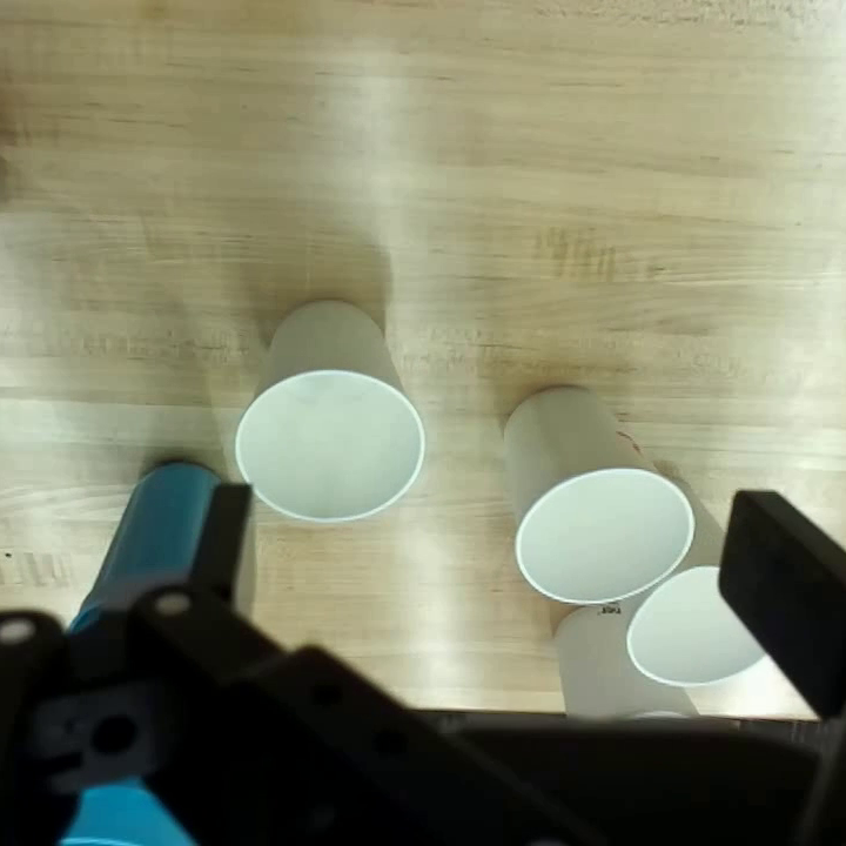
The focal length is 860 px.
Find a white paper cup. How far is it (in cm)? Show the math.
Position in the image: (330, 442)
Opposite edges: (260, 386), (423, 451)
Size in pixels = √((423 − 260)² + (451 − 386)²) = 175 px
Physical size ≈ 7.3 cm
Depth = focal length × physical size / size in pixels = 860 × 7.3 / 175 = 35.9 cm
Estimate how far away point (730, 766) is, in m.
0.088
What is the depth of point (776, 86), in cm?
36.9
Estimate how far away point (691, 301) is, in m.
0.420
